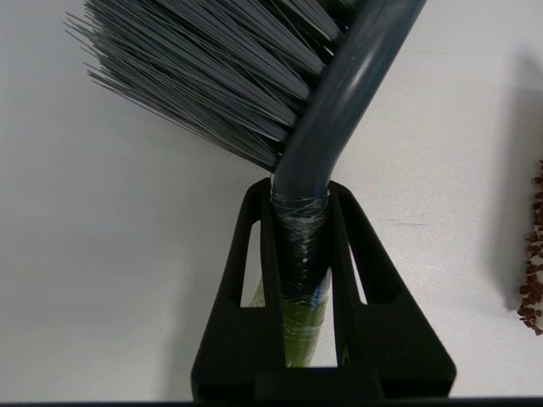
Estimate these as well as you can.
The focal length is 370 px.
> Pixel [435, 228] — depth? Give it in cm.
about 15.7 centimeters
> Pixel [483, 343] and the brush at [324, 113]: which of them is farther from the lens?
pixel [483, 343]
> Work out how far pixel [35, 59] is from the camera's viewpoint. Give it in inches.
about 5.6 inches
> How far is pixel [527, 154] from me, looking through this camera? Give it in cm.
about 15.3 centimeters
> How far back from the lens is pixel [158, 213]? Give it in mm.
about 152 millimeters
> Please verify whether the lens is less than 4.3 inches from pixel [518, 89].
no
